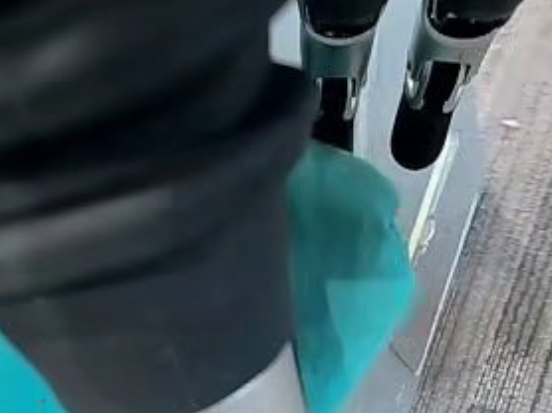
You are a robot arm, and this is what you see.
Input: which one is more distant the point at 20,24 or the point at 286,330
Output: point at 286,330
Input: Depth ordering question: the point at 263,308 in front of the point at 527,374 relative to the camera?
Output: yes
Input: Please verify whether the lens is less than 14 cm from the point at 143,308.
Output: yes
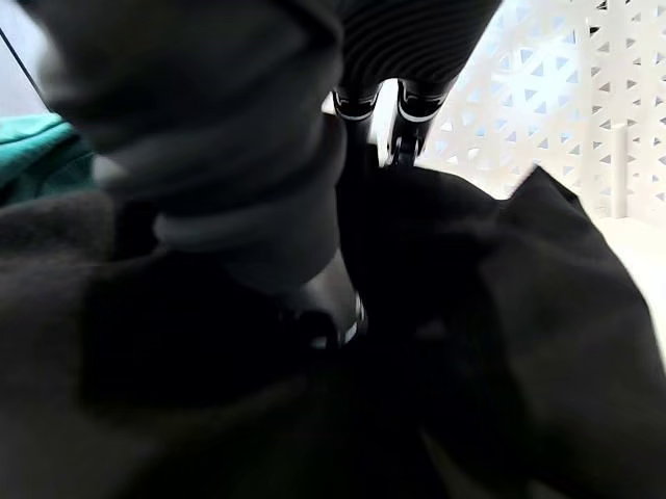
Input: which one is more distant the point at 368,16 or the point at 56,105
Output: point at 368,16
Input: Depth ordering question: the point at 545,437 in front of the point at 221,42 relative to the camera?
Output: no
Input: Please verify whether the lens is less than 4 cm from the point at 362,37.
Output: no
